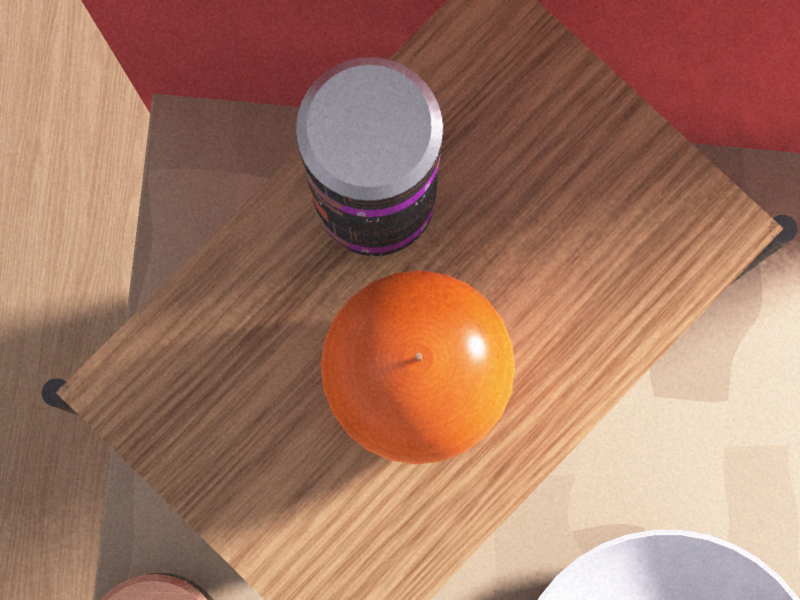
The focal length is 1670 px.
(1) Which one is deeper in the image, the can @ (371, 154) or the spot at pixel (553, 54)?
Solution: the spot at pixel (553, 54)
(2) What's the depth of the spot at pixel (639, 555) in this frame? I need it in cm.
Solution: 102.6 cm
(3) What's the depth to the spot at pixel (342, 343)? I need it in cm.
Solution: 66.2 cm
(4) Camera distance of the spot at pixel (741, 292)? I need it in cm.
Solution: 107.4 cm
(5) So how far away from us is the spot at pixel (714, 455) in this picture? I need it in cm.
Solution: 106.0 cm
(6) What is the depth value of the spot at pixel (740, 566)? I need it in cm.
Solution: 101.7 cm
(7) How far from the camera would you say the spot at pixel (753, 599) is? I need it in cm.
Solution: 102.6 cm
